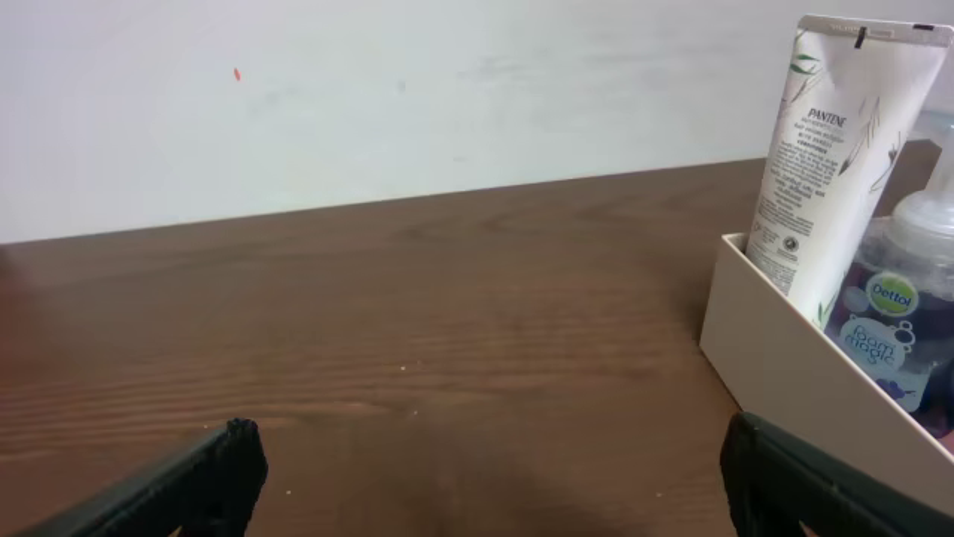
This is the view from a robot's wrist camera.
- From the tips of the fingers, how far is it to the Pantene tube at (866, 61)? Measure in m. Number only.
= 0.226
